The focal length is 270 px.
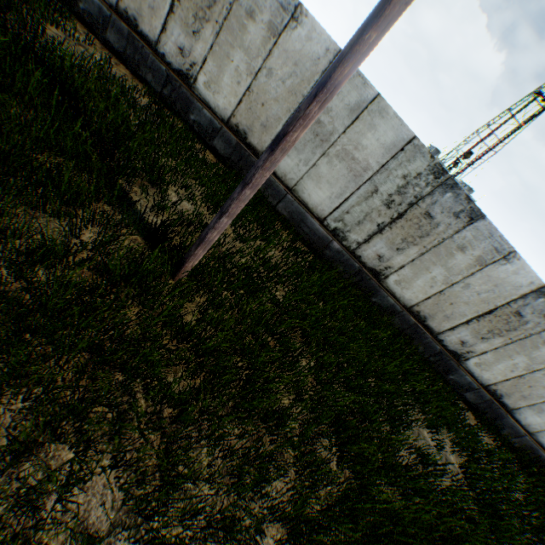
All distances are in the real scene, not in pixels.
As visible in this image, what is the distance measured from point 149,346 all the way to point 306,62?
6595mm

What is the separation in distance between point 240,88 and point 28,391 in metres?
7.16

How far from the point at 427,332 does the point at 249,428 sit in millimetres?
6818

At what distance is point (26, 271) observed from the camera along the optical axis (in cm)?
299

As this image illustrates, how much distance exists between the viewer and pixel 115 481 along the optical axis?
258 cm

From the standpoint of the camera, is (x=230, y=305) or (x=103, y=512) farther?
(x=230, y=305)

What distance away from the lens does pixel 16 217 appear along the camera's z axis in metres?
3.36

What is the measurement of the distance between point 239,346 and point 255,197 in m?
4.67

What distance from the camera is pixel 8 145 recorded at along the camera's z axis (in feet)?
10.8

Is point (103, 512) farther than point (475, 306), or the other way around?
point (475, 306)

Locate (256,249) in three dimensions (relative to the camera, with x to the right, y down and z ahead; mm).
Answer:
(-348, -498, 6016)

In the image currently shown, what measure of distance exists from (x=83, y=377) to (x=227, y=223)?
7.77 ft

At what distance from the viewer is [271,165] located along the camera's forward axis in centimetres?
304

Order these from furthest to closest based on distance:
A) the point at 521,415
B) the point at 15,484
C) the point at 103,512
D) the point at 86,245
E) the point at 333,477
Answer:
the point at 521,415 > the point at 333,477 > the point at 86,245 > the point at 103,512 > the point at 15,484

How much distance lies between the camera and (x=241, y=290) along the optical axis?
524 centimetres

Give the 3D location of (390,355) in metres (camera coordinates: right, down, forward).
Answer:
(3.06, 2.16, 7.08)

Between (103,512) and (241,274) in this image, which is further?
(241,274)

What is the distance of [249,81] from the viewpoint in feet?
21.5

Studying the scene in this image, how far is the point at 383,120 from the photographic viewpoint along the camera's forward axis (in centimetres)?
612

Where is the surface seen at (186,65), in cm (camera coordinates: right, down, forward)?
(-216, -517, 682)

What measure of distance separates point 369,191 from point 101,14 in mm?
8032

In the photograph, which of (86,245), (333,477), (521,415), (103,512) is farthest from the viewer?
(521,415)

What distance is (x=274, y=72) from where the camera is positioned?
20.7ft
